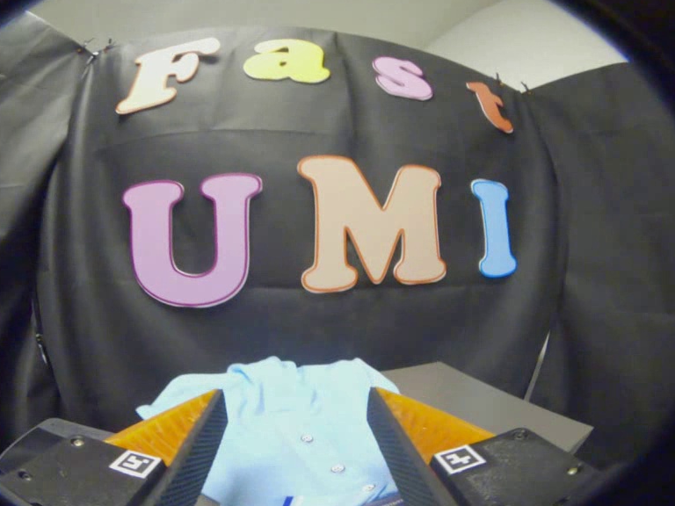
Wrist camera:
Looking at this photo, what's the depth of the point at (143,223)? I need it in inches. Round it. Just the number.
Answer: 19
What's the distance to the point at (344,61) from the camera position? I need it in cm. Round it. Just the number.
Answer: 60
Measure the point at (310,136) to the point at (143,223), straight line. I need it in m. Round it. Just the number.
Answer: 0.39
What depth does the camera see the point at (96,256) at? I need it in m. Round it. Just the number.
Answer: 0.45
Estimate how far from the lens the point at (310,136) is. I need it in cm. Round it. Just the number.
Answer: 55
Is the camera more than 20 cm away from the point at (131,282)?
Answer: yep
